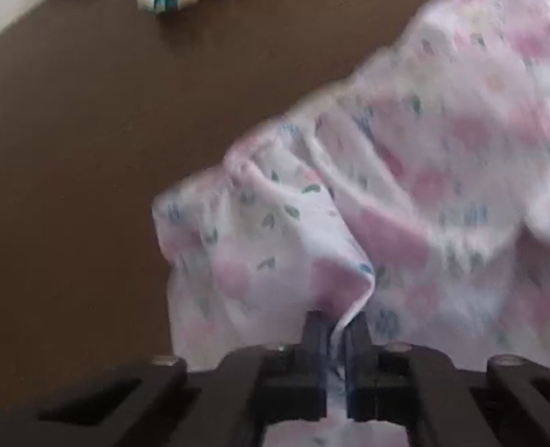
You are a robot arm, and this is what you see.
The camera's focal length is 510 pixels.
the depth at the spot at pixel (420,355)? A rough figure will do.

Approximately 10 cm.

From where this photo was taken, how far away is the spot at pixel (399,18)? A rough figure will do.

Approximately 28 cm.

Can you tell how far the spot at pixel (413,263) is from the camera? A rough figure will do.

Approximately 16 cm.

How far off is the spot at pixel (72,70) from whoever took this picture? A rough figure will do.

Approximately 39 cm.

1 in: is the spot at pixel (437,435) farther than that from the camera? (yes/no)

Yes.

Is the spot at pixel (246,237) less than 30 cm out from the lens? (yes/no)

Yes.

